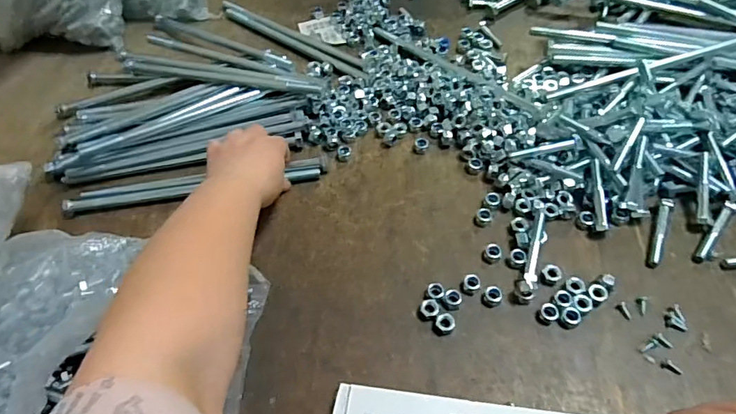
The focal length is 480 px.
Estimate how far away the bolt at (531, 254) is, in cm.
44.0
